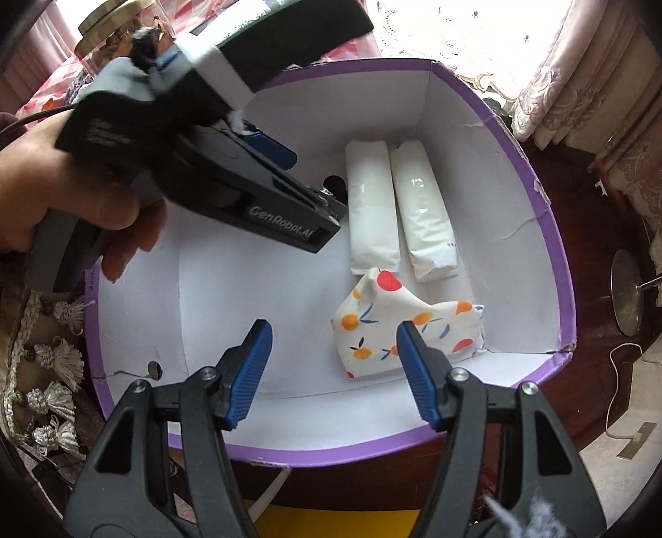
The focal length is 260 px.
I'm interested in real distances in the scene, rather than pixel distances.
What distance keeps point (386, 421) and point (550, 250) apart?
0.140 meters

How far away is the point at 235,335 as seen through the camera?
220mm

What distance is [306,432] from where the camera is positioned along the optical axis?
11.9cm

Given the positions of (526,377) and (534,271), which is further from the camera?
(534,271)

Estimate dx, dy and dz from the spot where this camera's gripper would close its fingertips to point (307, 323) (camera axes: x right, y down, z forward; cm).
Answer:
(-2.5, 2.0, 8.7)

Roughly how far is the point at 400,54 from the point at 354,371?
3.277 feet

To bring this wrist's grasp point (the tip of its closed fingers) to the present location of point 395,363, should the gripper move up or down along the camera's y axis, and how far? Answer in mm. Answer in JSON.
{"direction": "down", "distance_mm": 46}

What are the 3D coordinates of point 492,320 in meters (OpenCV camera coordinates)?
(0.134, 0.052, 0.181)

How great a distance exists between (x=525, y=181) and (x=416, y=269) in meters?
0.113

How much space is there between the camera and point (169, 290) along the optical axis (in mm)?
222

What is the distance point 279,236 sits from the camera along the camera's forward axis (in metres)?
0.109

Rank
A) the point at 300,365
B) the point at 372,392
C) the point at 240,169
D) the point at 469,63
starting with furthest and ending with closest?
the point at 469,63 > the point at 300,365 > the point at 372,392 > the point at 240,169

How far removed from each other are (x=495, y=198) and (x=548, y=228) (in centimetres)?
5.4

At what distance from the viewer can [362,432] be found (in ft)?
0.360

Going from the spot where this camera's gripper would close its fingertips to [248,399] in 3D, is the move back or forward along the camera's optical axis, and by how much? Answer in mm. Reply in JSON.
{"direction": "back", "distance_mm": 49}

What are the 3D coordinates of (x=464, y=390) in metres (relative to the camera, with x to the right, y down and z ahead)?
(0.042, 0.042, 0.066)

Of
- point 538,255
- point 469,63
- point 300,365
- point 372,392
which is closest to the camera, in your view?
point 538,255

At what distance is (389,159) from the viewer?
0.758ft

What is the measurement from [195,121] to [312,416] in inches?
6.80

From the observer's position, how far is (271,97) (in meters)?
0.180

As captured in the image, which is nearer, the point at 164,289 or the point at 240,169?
the point at 240,169

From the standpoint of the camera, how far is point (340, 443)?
0.331 ft

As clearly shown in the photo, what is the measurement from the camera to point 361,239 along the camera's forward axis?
213mm

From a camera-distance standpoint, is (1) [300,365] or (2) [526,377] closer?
(2) [526,377]

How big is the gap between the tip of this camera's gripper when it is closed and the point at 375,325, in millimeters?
58

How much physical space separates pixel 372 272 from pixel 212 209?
0.404 ft

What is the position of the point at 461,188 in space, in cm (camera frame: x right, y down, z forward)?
(11.3, -6.2, 20.0)
